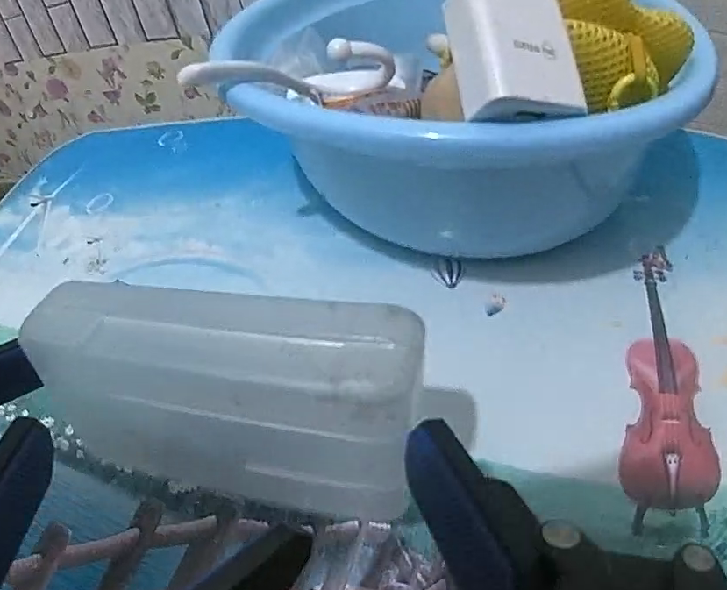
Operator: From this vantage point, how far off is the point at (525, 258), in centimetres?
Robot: Depth: 25.1 centimetres.
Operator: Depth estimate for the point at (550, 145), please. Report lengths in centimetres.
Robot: Somewhere near 15.3 centimetres.
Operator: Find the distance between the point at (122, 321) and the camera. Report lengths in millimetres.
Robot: Its depth is about 128 millimetres.
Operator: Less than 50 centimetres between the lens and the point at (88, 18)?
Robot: No
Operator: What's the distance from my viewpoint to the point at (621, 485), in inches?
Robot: Its depth is about 6.8 inches.
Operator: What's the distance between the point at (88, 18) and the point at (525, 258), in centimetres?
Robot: About 97.3 centimetres, straight-line.
